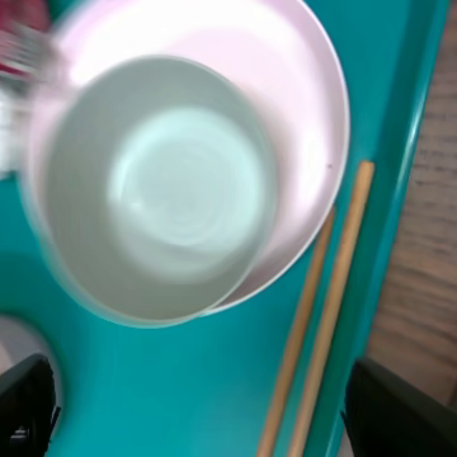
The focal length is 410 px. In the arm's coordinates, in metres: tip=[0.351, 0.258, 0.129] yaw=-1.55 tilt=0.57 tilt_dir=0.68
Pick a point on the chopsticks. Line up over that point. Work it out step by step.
Chopsticks: at (325, 331)
Spot straight below the gripper: (289, 297)
Error right in the image ≈ 0.018 m
Error up in the image ≈ -0.015 m
Image right, in the arm's axes = (cos(yaw), sin(yaw)) = (cos(-1.55), sin(-1.55)) = (0.021, -1.000)
Image up, in the arm's axes = (-sin(yaw), cos(yaw)) = (1.000, 0.021)
Move = error right · image right + error up · image up = 0.018 · (0.021, -1.000) + (-0.015) · (1.000, 0.021) = (-0.015, -0.018) m
New position = tip + move = (0.351, 0.258) + (-0.015, -0.018) = (0.336, 0.240) m
Length of the move = √((-0.015)² + (-0.018)²) = 0.023 m
Lined up before moving (within 0.02 m)? 0.023 ≥ 0.02, so no
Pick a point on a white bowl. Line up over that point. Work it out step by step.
White bowl: at (165, 179)
Spot straight below the gripper: (289, 297)
Error right in the image ≈ -0.070 m
Error up in the image ≈ 0.063 m
Image right, in the arm's axes = (cos(yaw), sin(yaw)) = (cos(-1.55), sin(-1.55)) = (0.021, -1.000)
Image up, in the arm's axes = (-sin(yaw), cos(yaw)) = (1.000, 0.021)
Move = error right · image right + error up · image up = -0.070 · (0.021, -1.000) + 0.063 · (1.000, 0.021) = (0.062, 0.071) m
New position = tip + move = (0.351, 0.258) + (0.062, 0.071) = (0.413, 0.329) m
Length of the move = √(0.062² + 0.071²) = 0.094 m
Lined up before moving (within 0.02 m)? 0.094 ≥ 0.02, so no
